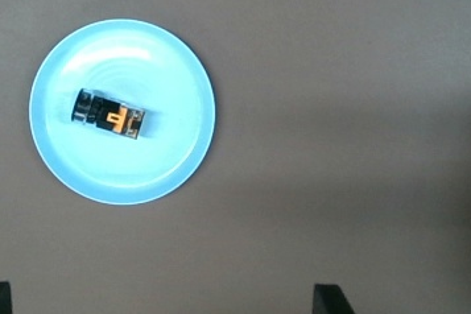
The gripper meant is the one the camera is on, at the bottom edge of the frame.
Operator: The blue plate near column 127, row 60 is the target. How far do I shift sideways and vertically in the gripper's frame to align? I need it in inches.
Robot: Shift 2.3 inches left and 3.6 inches up.
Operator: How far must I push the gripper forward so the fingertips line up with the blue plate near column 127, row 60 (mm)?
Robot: 360 millimeters or so.
